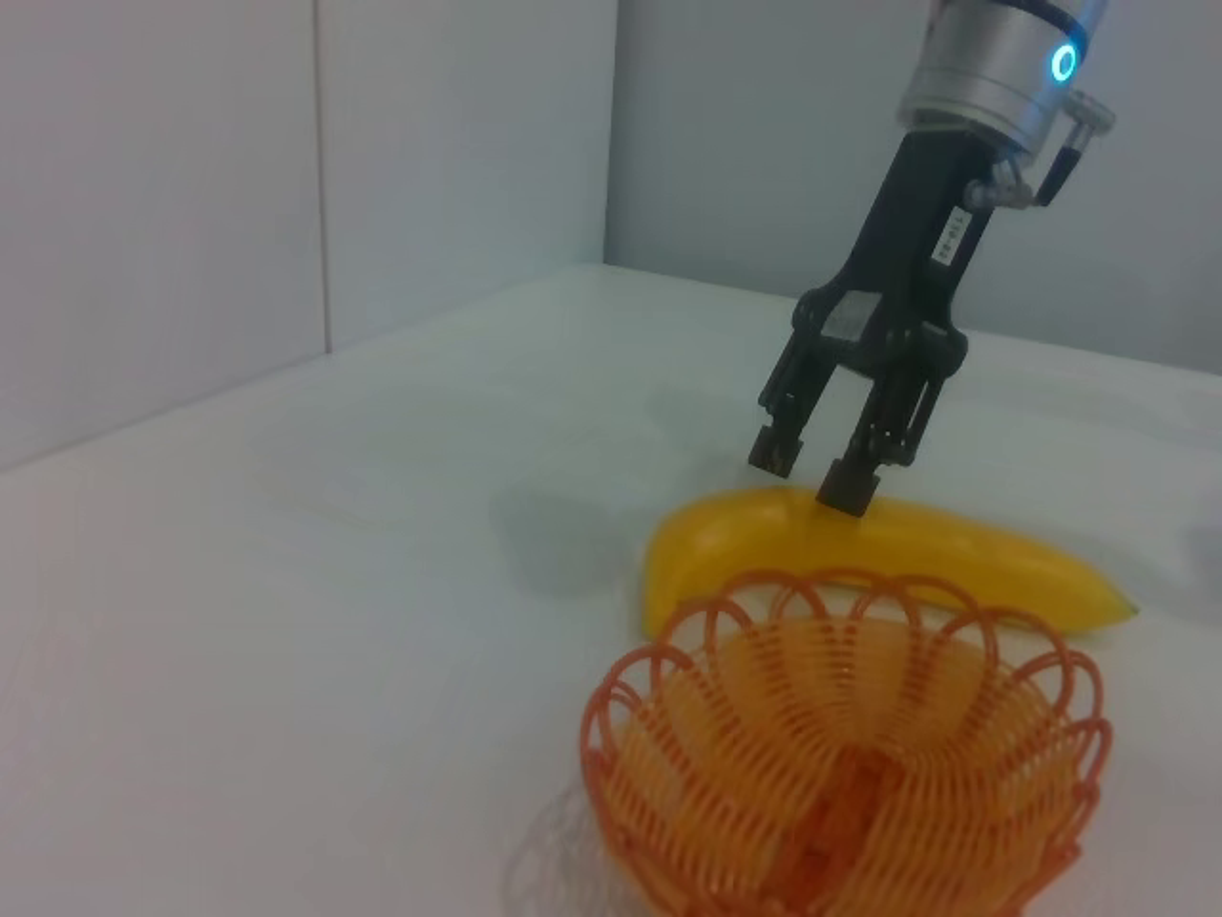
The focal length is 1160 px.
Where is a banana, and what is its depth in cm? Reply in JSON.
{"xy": [955, 554], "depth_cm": 46.2}
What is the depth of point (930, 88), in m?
0.449
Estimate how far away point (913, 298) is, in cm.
44.8
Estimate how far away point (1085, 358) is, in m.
0.848
